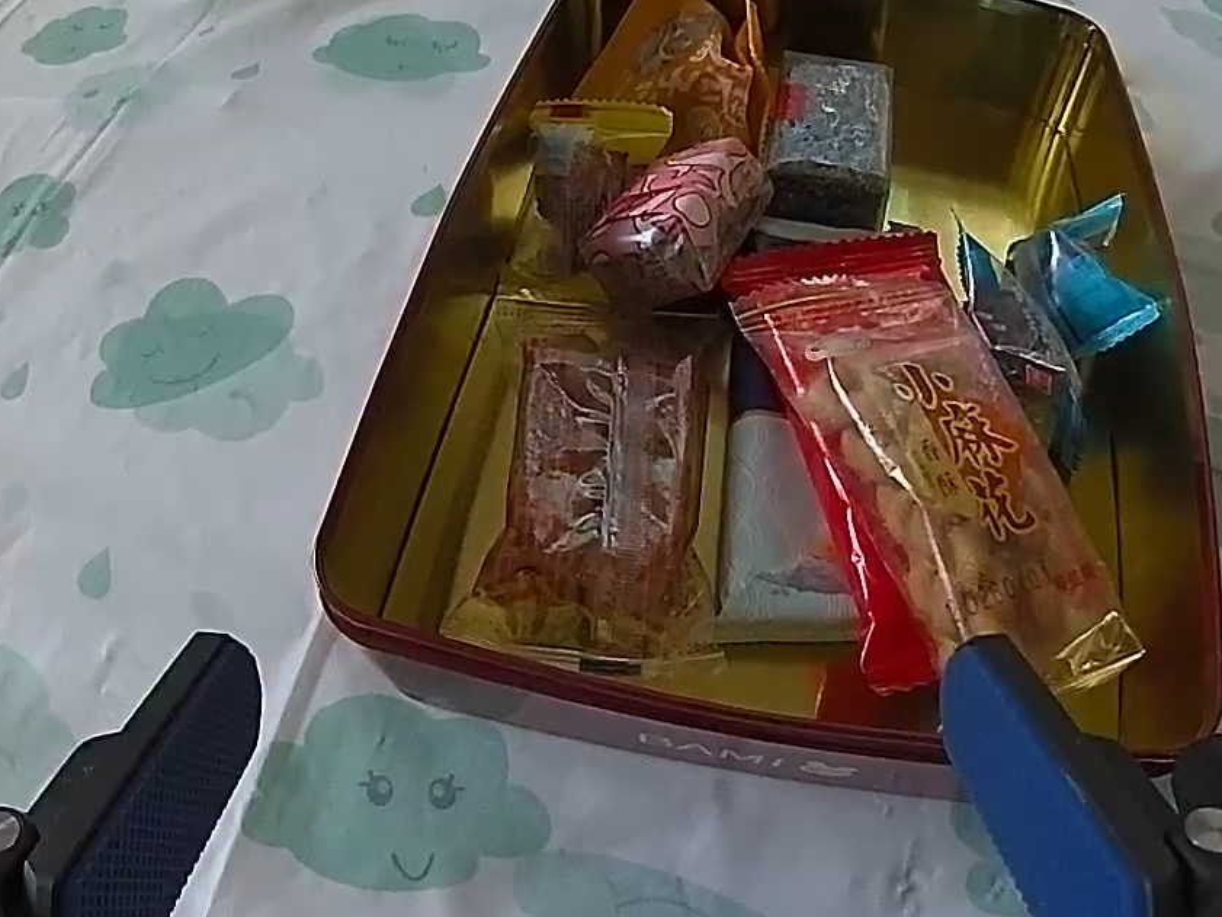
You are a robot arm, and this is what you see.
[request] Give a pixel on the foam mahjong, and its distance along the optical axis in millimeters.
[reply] I can't tell, because I don't see any foam mahjong.
[request] Does the width of the pink wrapped sweet exceed 49 millimetres? Return a boolean.
[reply] false
[request] Where in the image do you see a grey bar, and how far from the camera (in millimeters)?
[reply] [830, 131], 245 millimetres
[request] Tell me how far into the scene the gold-lined red tin at [1026, 48] sits, measured from the camera.
[reply] approximately 264 millimetres
[request] What's the depth to the orange pack at [670, 63]?
[reply] approximately 265 millimetres
